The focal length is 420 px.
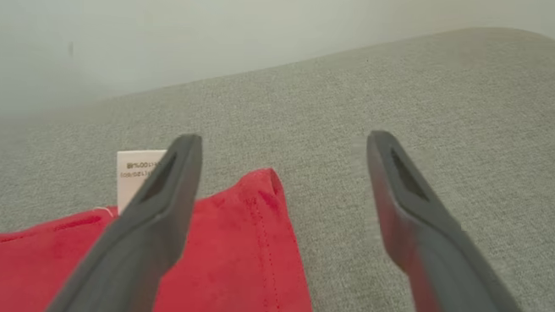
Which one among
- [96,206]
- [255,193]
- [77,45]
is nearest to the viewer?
[255,193]

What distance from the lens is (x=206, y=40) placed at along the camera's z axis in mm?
495

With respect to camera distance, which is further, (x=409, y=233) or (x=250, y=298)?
(x=250, y=298)

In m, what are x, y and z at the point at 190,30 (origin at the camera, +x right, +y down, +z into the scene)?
(-0.100, -0.149, 0.486)

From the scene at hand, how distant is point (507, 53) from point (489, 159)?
161mm

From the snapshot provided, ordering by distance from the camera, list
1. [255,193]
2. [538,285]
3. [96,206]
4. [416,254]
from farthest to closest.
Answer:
[96,206] > [255,193] > [538,285] > [416,254]

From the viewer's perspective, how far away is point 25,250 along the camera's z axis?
20.2 centimetres

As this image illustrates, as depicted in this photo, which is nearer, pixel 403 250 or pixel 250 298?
pixel 403 250

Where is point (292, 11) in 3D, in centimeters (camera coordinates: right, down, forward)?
(1.9, -17.3, 48.7)

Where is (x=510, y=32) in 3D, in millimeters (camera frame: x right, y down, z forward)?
(230, -122, 388)

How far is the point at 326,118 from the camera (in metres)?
0.273

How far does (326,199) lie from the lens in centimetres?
21.2

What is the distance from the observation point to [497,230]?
0.185 meters

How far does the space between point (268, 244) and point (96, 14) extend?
1.286ft

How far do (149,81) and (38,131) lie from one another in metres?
0.208

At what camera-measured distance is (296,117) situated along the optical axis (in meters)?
0.278

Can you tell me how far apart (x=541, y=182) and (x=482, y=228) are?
0.161ft

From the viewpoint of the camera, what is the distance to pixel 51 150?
290 mm

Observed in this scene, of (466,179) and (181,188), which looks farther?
(466,179)

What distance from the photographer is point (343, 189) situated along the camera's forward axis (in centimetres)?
21.6

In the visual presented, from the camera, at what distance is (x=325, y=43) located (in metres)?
0.514

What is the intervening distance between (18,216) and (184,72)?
313 millimetres

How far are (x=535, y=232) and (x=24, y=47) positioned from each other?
521 mm
